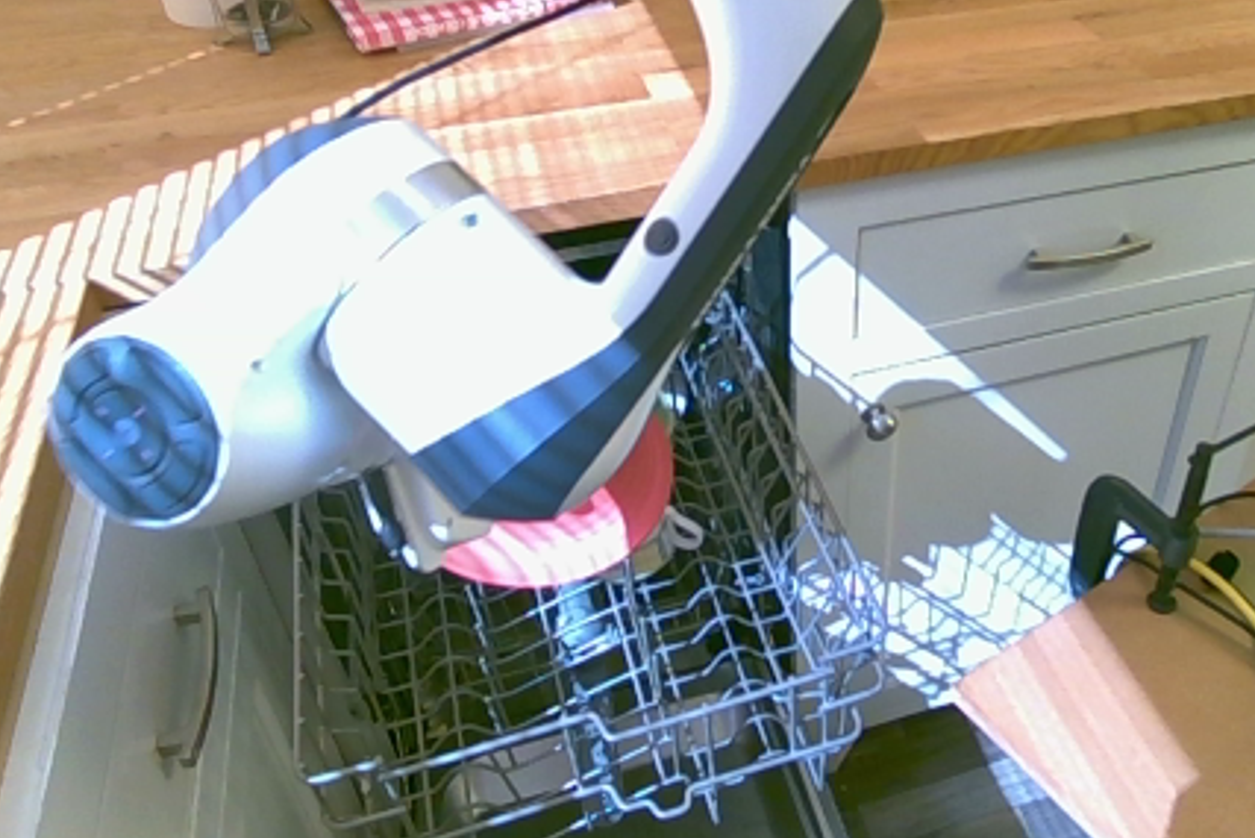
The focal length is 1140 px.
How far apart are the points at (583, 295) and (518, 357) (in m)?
0.040
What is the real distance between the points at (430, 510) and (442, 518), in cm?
1.1
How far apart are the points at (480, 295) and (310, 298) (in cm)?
6.0
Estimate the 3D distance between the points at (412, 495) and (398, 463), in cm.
1.8
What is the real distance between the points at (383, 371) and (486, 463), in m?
0.052
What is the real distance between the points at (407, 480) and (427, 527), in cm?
2.6
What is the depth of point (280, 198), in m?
0.417
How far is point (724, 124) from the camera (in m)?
0.401
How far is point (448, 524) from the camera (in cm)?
58.7
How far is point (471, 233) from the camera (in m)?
0.430
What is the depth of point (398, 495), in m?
0.572
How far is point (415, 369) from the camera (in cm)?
41.8
